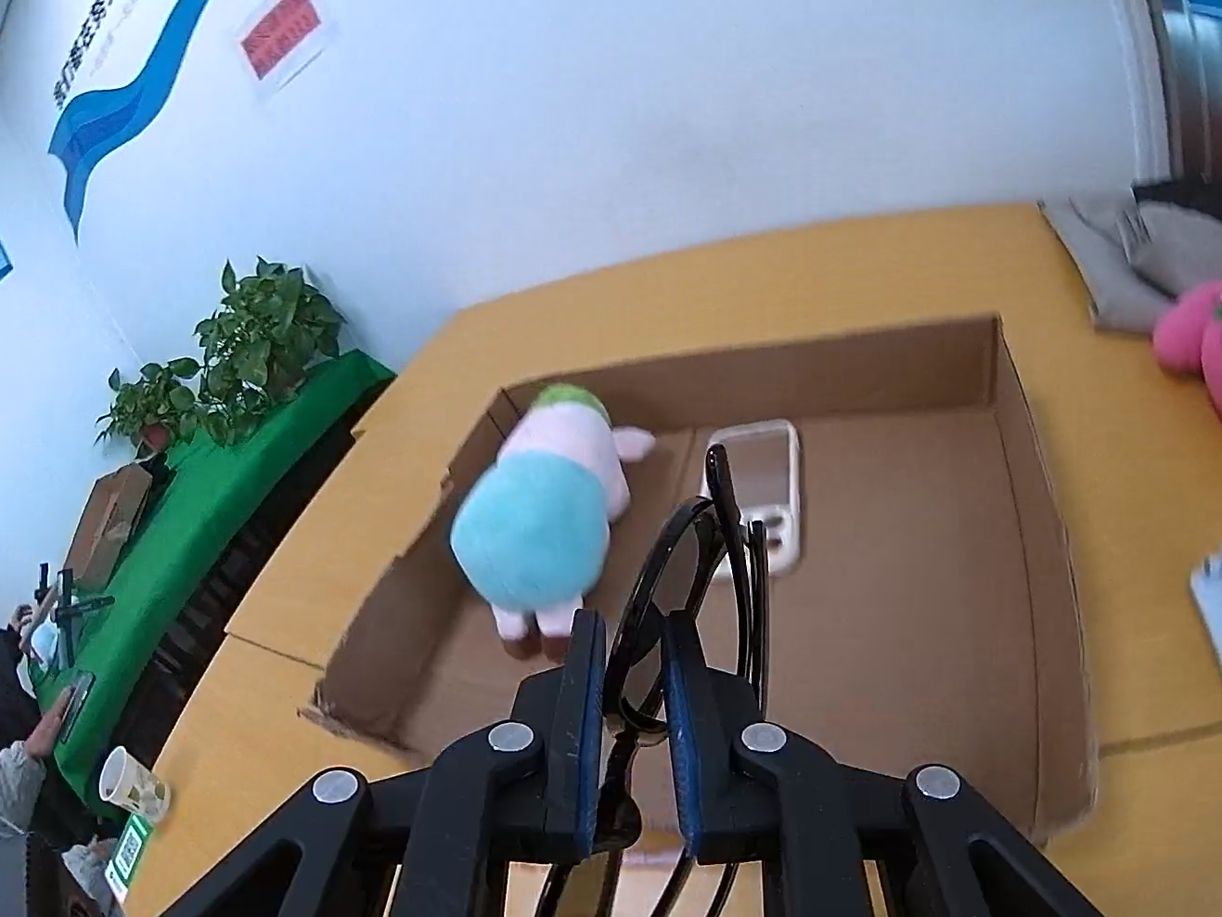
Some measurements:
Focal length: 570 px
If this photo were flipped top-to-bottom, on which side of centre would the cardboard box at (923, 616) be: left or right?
Right.

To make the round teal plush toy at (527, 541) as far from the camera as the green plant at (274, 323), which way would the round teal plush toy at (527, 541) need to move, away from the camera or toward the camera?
Away from the camera.

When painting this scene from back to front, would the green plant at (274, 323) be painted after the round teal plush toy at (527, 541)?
No.

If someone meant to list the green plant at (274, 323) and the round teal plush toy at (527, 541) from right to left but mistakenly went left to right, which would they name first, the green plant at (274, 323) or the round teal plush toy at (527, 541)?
The green plant.

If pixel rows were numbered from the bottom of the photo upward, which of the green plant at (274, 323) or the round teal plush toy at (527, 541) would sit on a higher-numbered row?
The green plant.

